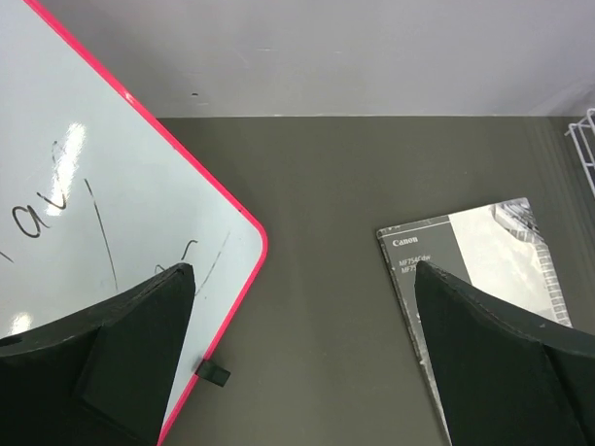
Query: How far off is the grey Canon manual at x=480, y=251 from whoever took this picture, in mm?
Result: about 415 mm
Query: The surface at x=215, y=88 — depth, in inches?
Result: about 14.5 in
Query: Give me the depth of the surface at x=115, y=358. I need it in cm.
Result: about 8.9 cm
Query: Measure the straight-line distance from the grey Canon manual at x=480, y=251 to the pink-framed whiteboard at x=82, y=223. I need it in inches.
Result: about 15.0 in
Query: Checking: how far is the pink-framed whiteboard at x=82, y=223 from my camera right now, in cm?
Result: about 23.3 cm
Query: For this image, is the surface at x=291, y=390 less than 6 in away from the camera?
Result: no
